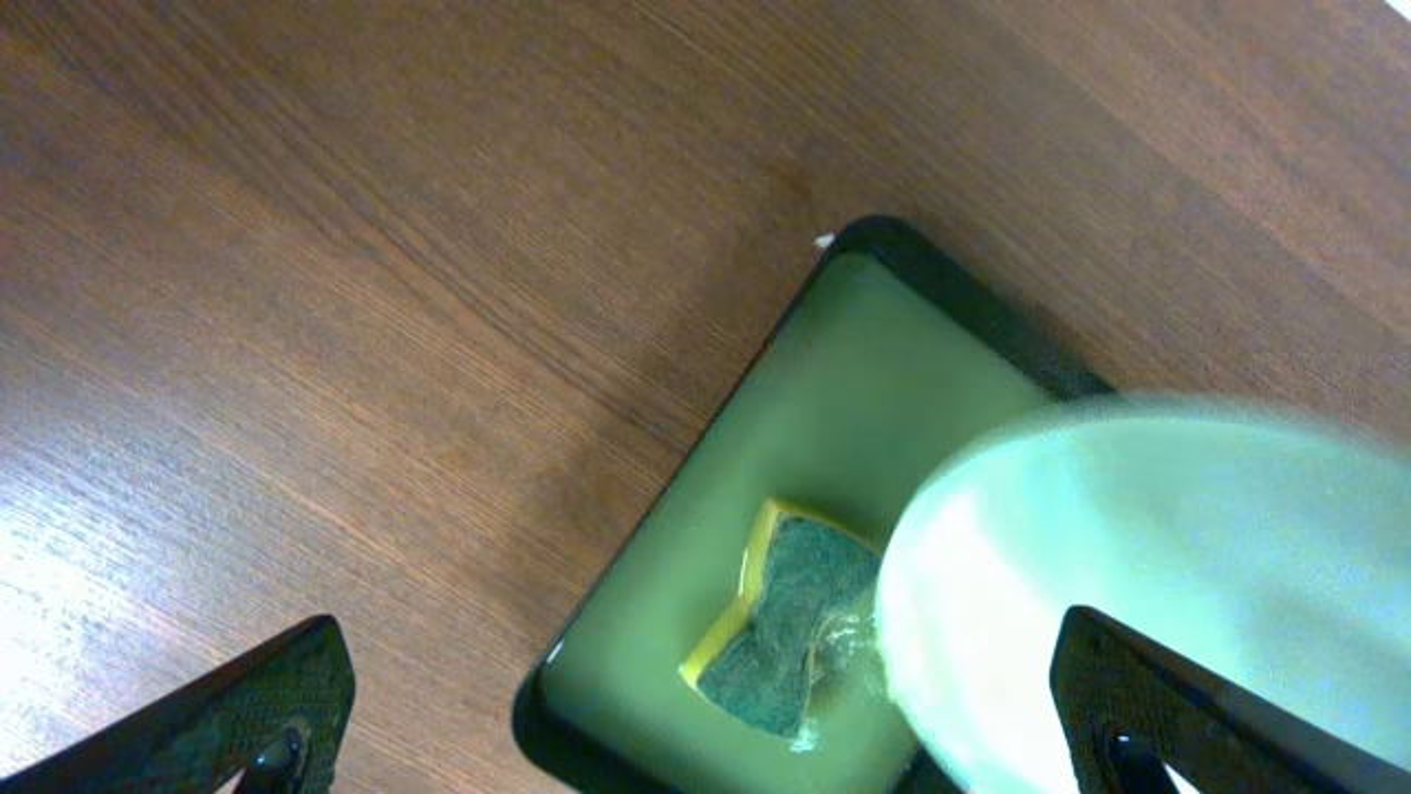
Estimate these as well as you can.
Q1. Can the hand, opened 3cm, get around the sponge?
A1. Nope

Q2. What's the real length of the sponge, longest dimension in cm? Tell me briefly.
A2. close to 9.3cm

